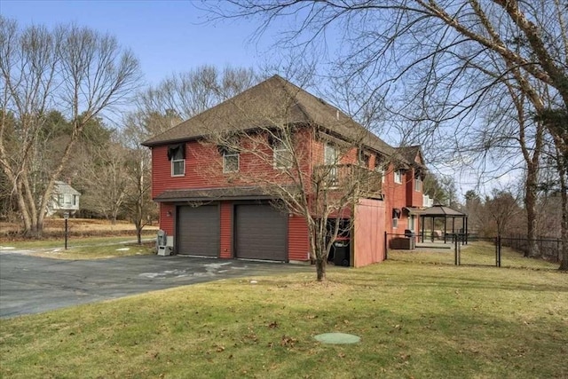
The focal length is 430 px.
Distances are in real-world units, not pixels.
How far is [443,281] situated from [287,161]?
5.15 meters

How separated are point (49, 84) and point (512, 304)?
103ft

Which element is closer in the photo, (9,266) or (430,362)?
(430,362)

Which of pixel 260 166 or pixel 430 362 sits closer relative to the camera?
pixel 430 362

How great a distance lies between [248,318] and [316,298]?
205 centimetres

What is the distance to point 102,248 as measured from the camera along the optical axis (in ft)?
68.6

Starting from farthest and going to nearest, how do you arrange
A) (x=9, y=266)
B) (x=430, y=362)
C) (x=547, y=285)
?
(x=9, y=266), (x=547, y=285), (x=430, y=362)

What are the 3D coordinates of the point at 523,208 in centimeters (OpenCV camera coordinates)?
(1343, 105, 2403)

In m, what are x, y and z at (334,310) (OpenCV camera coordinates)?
(0.89, 2.13, 7.57)

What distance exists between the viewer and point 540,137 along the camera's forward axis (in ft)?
20.7

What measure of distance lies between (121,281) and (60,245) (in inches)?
567

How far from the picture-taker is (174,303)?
8.06 meters

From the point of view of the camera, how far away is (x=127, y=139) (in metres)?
38.0

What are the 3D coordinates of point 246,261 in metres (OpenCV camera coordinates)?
(-1.46, 2.79, 16.62)

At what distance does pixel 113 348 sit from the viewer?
5559mm

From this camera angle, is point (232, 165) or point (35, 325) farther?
point (232, 165)

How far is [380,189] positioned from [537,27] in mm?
9310

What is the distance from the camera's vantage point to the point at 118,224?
42.2 meters

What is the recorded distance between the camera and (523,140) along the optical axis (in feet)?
23.1

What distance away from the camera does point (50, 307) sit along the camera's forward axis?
8.29 m

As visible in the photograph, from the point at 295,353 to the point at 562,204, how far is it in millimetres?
13825

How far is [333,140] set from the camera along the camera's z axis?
11242mm

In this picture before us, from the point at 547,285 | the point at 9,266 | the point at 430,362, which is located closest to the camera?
the point at 430,362
